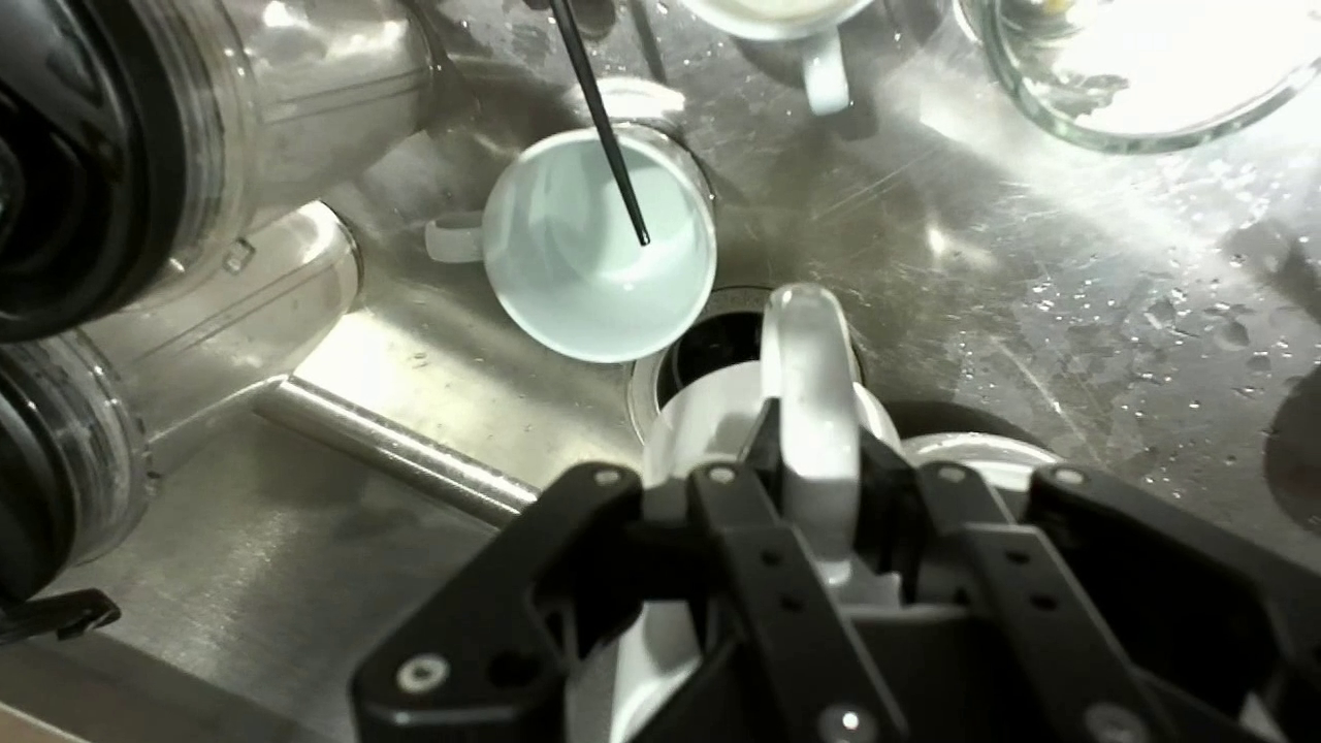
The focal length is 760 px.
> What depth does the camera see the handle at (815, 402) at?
14.6 cm
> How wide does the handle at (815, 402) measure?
1.7 cm
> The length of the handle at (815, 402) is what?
5.9 cm
